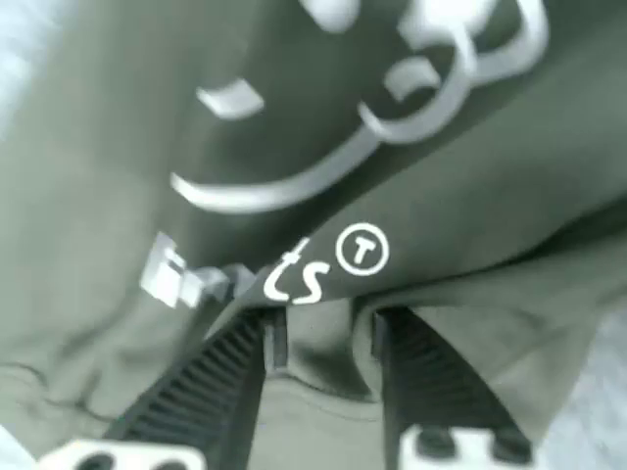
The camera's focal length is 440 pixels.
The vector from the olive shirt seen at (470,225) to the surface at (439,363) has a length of 4.5 cm.
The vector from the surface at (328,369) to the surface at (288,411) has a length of 2.3 cm.
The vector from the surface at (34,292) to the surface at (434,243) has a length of 13.7 cm.
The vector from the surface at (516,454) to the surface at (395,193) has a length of 7.4 cm.
